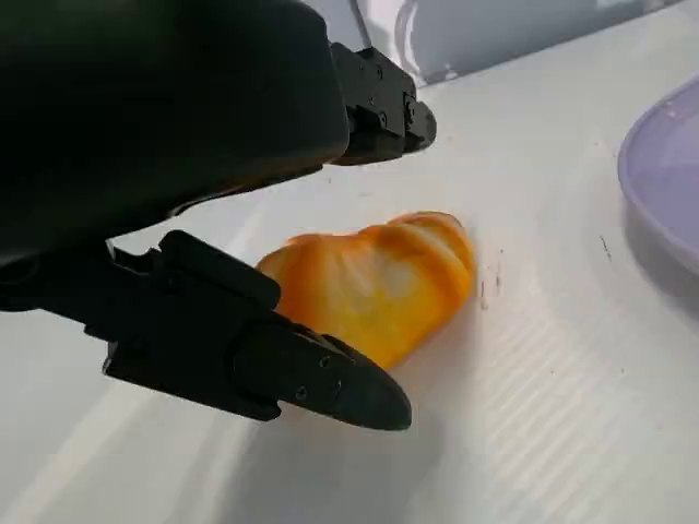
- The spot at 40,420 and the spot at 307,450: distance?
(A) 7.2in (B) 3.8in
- (A) 7.2in
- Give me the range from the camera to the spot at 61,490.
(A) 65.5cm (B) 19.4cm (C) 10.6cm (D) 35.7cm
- (B) 19.4cm
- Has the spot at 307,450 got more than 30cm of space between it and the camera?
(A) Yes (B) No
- (B) No
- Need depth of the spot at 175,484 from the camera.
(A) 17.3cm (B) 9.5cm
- (A) 17.3cm
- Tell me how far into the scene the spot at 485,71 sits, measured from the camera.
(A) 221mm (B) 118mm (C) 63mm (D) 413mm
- (D) 413mm
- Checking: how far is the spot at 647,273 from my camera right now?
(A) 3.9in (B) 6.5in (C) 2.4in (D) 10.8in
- (B) 6.5in
